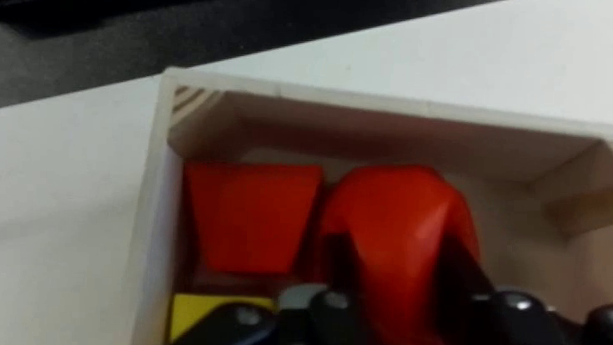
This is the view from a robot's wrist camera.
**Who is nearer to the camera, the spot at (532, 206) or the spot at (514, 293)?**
the spot at (514, 293)

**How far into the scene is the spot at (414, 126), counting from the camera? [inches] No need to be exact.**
approximately 7 inches

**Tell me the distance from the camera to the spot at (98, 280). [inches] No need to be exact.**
approximately 8 inches

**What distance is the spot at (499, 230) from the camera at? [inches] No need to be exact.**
approximately 8 inches

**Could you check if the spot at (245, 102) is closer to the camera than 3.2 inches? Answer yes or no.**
no

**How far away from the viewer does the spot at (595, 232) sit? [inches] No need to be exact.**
approximately 8 inches

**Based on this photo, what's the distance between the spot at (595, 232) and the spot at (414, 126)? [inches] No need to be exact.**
approximately 3 inches

